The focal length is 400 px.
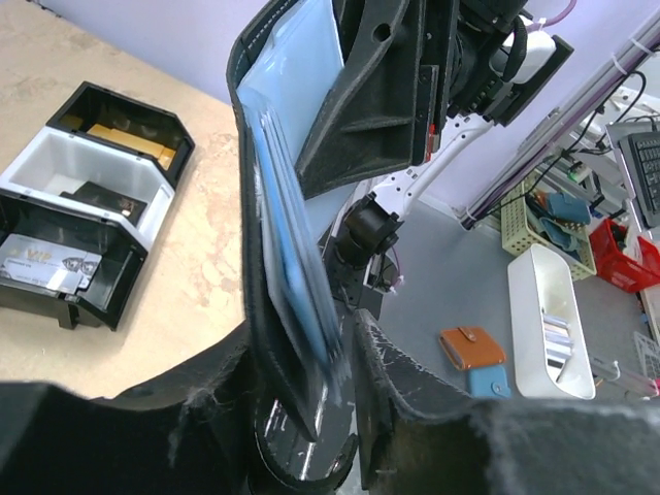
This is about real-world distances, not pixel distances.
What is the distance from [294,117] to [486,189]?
2.726ft

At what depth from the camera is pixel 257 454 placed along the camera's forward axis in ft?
0.364

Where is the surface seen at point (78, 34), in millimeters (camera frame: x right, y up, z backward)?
(-506, 427, -783)

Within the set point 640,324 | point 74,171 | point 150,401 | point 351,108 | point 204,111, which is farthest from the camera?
point 640,324

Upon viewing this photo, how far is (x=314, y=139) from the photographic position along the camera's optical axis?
0.158 metres

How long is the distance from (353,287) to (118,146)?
0.420 m

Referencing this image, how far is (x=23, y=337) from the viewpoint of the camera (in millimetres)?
458

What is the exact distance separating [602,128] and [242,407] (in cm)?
90.2

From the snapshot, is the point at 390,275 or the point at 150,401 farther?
the point at 390,275

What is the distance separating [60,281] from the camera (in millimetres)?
500

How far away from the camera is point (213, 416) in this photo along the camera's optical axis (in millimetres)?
69

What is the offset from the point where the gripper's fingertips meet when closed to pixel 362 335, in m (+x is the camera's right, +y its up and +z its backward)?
(0.016, 0.001, 0.033)

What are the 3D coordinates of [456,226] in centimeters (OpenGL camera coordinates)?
(28.2, 5.7, -93.3)

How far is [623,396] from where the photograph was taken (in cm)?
3.5

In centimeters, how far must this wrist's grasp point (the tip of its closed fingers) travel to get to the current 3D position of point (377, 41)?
12.0

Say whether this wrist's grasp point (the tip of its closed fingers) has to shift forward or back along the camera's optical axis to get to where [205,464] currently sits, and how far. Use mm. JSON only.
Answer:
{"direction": "back", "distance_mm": 83}

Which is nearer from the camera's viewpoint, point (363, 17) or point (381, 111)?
point (363, 17)

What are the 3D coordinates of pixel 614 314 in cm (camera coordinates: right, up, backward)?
(177.7, -40.1, -252.7)

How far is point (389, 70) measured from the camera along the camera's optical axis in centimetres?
18.9

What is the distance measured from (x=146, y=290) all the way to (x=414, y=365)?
534mm

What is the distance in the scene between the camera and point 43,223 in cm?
50.9

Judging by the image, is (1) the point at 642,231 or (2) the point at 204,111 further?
(2) the point at 204,111

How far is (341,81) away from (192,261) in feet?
1.627

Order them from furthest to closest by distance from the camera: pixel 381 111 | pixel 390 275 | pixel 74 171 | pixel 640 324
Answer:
1. pixel 640 324
2. pixel 390 275
3. pixel 74 171
4. pixel 381 111

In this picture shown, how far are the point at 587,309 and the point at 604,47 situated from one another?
7.149 ft

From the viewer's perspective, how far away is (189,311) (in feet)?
1.831

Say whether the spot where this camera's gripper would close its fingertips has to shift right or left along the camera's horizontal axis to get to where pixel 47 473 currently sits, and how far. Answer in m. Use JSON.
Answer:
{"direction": "left", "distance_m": 0.016}
